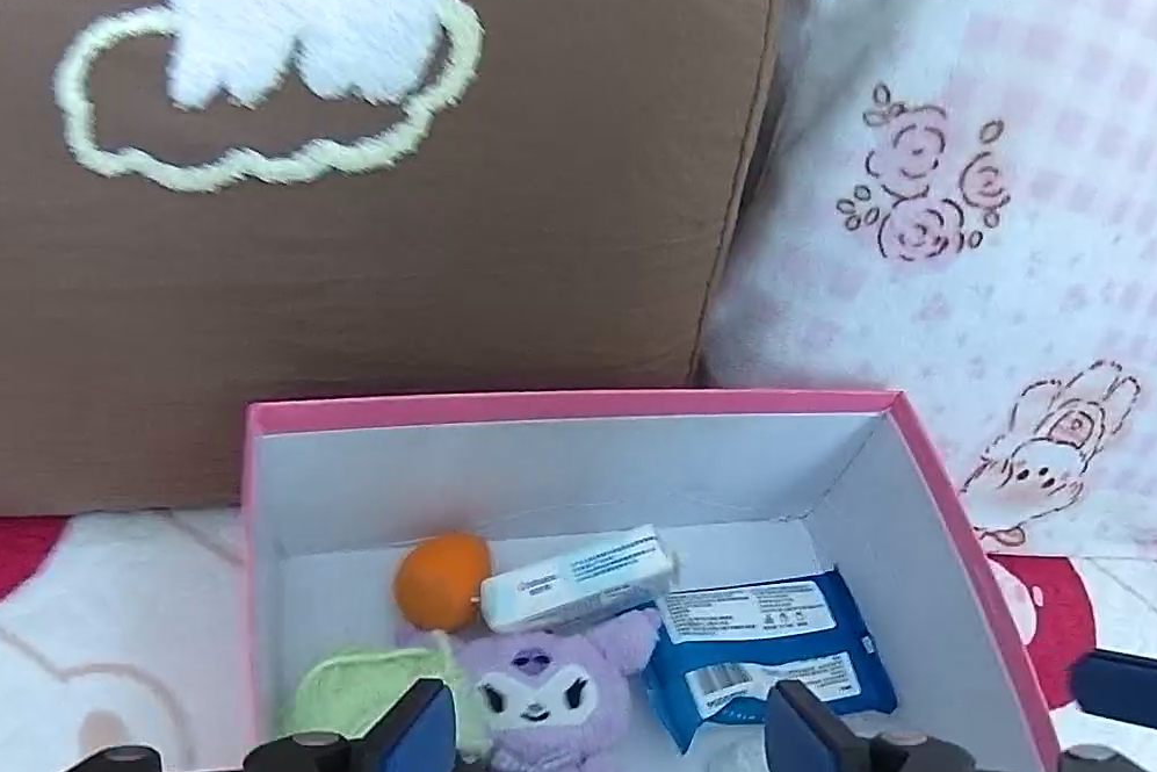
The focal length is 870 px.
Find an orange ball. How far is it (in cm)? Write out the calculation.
Pixel: (441, 572)
Opposite edges: (393, 581), (483, 581)
Size in pixels = 483 - 393 = 90 px
Physical size ≈ 3.9 cm
Distance = focal length · physical size / size in pixels = 870 · 3.9 / 90 = 37.7 cm
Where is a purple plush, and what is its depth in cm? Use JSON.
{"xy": [557, 693], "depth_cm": 33.7}
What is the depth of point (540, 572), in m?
0.36
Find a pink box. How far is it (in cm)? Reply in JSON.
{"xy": [751, 484], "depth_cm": 42.5}
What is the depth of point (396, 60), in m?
0.26
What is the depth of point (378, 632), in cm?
37.4
